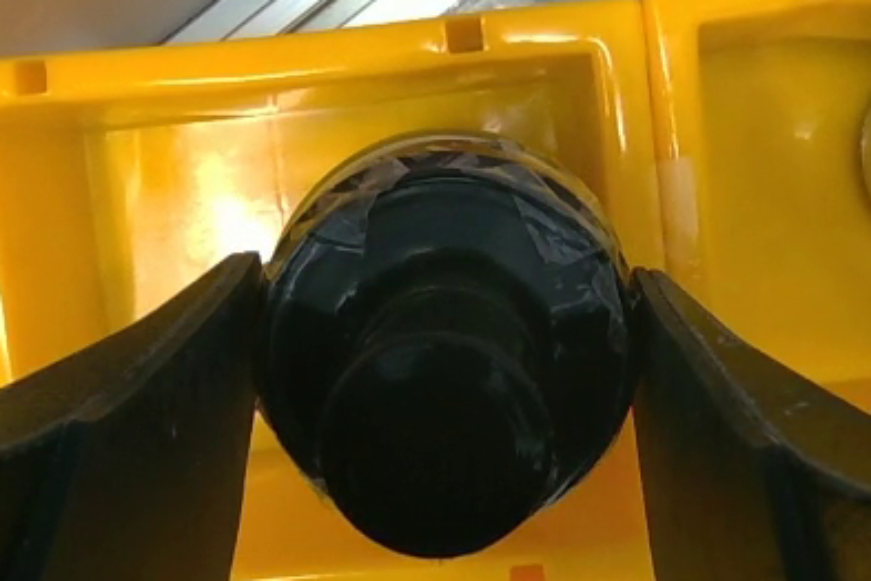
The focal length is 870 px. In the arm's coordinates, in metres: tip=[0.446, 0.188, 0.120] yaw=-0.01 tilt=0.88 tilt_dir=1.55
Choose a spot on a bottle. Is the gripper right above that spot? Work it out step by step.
Bottle: pixel (451, 353)
Spot straight below the gripper: (456, 283)
Offset right in the picture ~ 0.000 m
Offset up in the picture ~ -0.001 m
Picture right, in the arm's axes = (cos(yaw), sin(yaw)) = (cos(-0.01), sin(-0.01)) = (1.000, -0.010)
Picture up, in the arm's axes = (-sin(yaw), cos(yaw)) = (0.010, 1.000)
Move = offset right * picture right + offset up * picture up = 0.000 * (1.000, -0.010) + (-0.001) * (0.010, 1.000) = (0.000, -0.001) m
Goal = tip + move = (0.446, 0.188) + (0.000, -0.001) = (0.446, 0.187) m
Distance to move = sqrt(0.000**2 + (-0.001)**2) = 0.001 m
Lined up (within 0.02 m)? 0.001 < 0.02, so yes
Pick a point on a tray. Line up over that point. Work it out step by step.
Tray: pixel (120, 198)
Spot straight below the gripper: (456, 283)
Offset right in the picture ~ -0.101 m
Offset up in the picture ~ 0.010 m
Picture right, in the arm's axes = (cos(yaw), sin(yaw)) = (cos(-0.01), sin(-0.01)) = (1.000, -0.010)
Picture up, in the arm's axes = (-sin(yaw), cos(yaw)) = (0.010, 1.000)
Move = offset right * picture right + offset up * picture up = -0.101 * (1.000, -0.010) + 0.010 * (0.010, 1.000) = (-0.101, 0.011) m
Goal = tip + move = (0.446, 0.188) + (-0.101, 0.011) = (0.345, 0.199) m
Distance to move = sqrt((-0.101)**2 + 0.011**2) = 0.102 m
Lined up to begin with (within 0.02 m)? 0.102 >= 0.02, so no
